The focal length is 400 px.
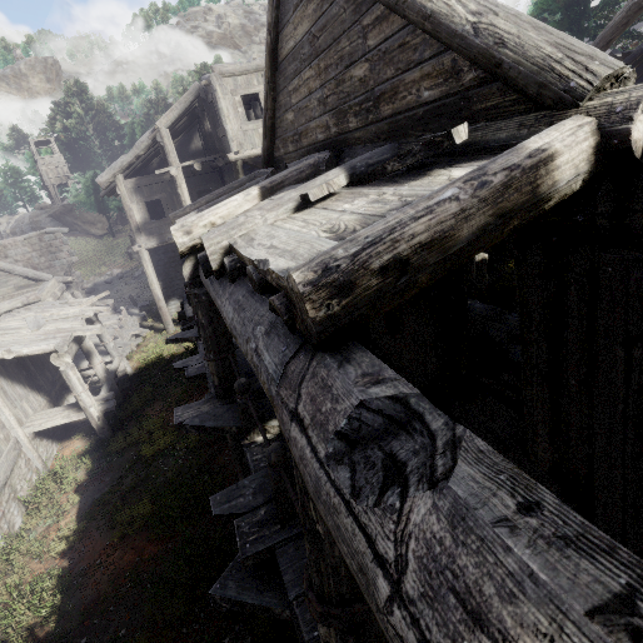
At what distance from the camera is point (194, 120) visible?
20.7 meters

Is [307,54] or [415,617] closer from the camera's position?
[415,617]

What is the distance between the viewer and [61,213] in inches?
2024

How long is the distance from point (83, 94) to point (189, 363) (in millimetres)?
69861

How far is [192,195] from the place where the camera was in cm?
1965

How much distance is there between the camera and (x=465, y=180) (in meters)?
2.14

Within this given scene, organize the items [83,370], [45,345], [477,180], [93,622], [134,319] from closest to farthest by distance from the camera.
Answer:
[477,180], [93,622], [45,345], [83,370], [134,319]

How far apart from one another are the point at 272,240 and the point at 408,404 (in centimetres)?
199

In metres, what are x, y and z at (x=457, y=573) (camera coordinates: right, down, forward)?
(0.29, 0.54, 0.86)

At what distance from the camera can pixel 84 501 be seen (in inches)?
452

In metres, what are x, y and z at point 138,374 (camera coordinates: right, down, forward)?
(-7.96, 2.28, 17.86)

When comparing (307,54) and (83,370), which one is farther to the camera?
(83,370)

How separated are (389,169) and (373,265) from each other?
1915 mm

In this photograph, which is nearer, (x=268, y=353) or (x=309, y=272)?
(x=309, y=272)

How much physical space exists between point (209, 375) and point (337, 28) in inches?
222

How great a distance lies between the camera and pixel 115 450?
12938 millimetres

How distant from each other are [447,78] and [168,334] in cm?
1987

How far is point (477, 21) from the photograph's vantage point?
2.92 meters

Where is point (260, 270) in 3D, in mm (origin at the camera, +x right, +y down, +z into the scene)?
(-406, -349, 2724)

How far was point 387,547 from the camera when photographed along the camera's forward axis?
1.04m

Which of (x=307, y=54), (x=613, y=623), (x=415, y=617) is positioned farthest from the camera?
(x=307, y=54)

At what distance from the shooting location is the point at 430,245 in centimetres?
199

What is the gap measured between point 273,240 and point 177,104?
16.5 m
